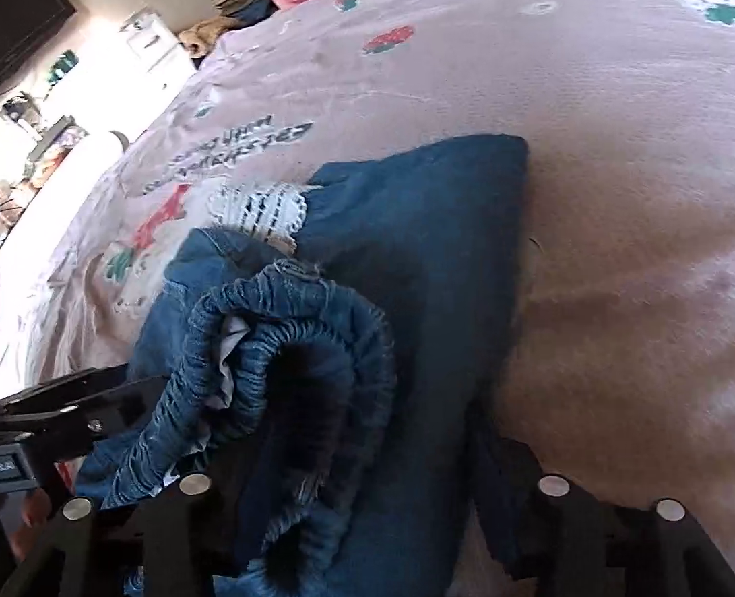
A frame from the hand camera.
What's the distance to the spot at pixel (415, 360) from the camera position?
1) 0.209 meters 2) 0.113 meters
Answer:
2
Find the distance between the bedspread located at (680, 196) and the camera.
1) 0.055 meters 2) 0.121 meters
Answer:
2
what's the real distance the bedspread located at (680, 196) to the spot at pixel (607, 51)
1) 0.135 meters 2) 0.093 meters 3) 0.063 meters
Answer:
1
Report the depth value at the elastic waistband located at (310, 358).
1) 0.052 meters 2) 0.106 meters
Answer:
2
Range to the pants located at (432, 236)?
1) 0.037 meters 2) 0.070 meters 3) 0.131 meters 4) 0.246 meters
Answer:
3
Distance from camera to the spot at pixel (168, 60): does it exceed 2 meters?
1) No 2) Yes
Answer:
1
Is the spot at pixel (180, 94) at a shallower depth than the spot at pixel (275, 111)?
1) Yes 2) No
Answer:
2
